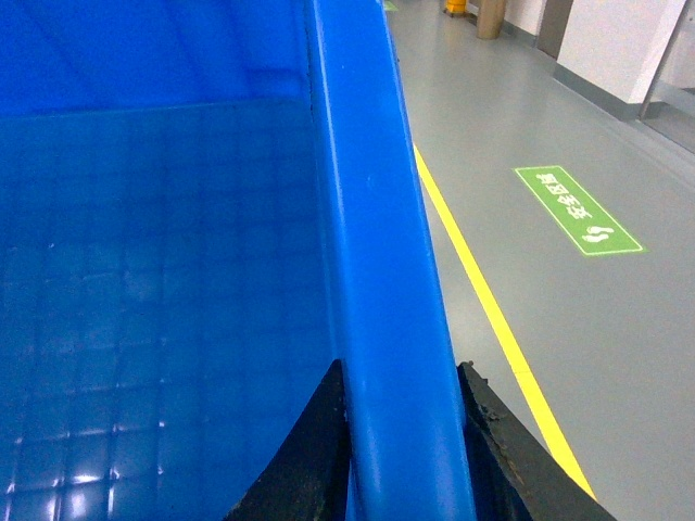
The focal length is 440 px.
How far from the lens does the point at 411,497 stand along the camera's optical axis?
65 mm

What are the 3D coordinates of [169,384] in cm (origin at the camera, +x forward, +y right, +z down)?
(21.7, -9.2, 5.6)

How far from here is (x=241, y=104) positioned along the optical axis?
0.271m

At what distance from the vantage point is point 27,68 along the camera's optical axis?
0.256m

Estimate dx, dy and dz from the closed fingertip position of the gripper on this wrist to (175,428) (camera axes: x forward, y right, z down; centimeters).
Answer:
(10.9, -9.5, 5.2)

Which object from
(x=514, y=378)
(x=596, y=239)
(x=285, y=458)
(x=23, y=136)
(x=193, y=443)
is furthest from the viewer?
(x=596, y=239)

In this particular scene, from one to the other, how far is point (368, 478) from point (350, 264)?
34mm

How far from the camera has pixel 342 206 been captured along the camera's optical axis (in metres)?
0.078

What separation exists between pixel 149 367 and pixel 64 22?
19.3 cm

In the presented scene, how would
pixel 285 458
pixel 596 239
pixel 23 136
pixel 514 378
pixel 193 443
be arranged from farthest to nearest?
1. pixel 596 239
2. pixel 514 378
3. pixel 23 136
4. pixel 193 443
5. pixel 285 458

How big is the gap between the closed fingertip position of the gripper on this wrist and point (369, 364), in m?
0.032

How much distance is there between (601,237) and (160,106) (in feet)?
6.292

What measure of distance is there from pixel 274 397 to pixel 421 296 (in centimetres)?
16.0

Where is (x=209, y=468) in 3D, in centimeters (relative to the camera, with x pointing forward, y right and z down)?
(20.3, -6.8, 9.1)

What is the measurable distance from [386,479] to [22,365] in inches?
9.07

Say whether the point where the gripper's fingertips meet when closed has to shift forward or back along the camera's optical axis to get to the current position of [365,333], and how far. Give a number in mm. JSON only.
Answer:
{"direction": "back", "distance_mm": 29}

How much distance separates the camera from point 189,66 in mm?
259

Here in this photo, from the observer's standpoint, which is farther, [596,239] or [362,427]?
[596,239]

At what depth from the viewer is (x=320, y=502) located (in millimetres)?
62

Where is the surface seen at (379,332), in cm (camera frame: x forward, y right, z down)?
(7.2, 0.4, 1.0)

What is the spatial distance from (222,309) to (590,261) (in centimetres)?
177.4

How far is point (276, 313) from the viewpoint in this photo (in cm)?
23.1

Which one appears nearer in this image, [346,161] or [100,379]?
[346,161]

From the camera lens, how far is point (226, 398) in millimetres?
215

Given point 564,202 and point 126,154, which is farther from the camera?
point 564,202

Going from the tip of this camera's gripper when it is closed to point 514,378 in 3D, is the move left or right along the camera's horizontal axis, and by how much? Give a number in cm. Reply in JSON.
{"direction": "right", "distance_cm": 46.9}

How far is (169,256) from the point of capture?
0.240 meters
